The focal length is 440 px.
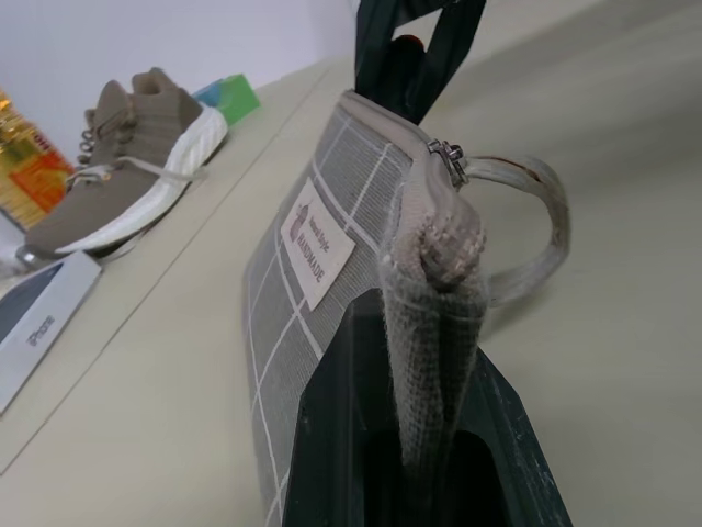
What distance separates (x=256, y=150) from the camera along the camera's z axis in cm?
44.6

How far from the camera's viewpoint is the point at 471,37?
0.579ft

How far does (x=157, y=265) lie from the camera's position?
1.128 feet

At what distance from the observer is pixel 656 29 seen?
244 millimetres

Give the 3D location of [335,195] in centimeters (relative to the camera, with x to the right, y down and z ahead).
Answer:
(-0.5, -2.4, 14.9)

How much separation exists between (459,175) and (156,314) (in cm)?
24.4

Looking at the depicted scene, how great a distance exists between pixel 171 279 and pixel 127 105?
21.9cm

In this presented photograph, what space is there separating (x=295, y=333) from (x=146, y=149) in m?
0.378

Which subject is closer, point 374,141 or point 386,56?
point 374,141

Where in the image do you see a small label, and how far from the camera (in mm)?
[319, 245], 145 mm

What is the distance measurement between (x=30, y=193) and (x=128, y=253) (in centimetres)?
21.7

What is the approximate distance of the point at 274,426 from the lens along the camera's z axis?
0.452ft

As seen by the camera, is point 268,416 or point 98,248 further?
point 98,248

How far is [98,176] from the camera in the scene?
0.410m

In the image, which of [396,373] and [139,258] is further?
[139,258]

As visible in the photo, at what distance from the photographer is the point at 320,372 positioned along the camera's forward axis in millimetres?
69

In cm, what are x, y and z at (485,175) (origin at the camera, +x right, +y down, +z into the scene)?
(3.1, -2.1, 9.9)

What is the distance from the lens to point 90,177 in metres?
0.418
